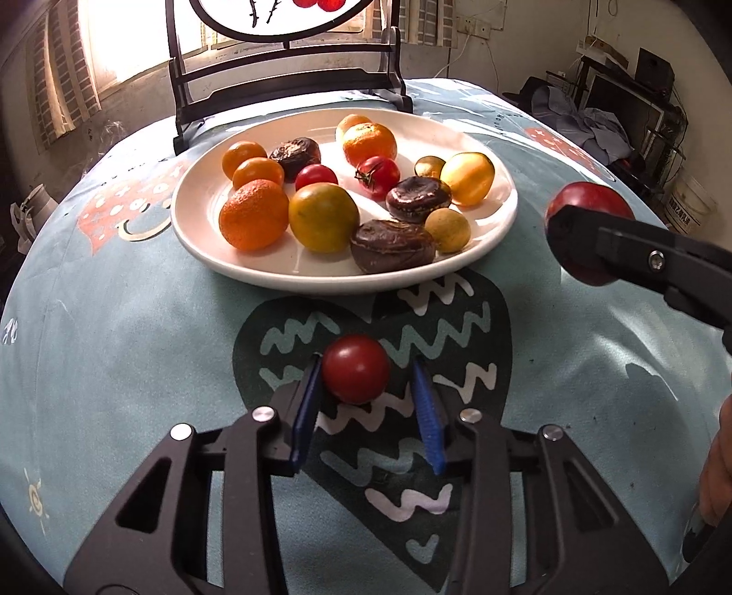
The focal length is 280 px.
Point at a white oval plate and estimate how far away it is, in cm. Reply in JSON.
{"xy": [293, 278], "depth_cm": 11.1}
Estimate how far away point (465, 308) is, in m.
0.147
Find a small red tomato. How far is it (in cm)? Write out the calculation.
Location: (354, 362)
Edge pixels: (355, 334), (355, 404)
Size in pixels = 404 - 334 = 70 px
Actual size: about 2.9 cm
Depth = focal length * actual size / size in pixels = 280 * 2.9 / 70 = 11.6 cm
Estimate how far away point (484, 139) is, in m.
0.289
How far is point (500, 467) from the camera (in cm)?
5.4
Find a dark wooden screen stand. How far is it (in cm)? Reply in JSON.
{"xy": [384, 83], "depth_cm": 38.1}
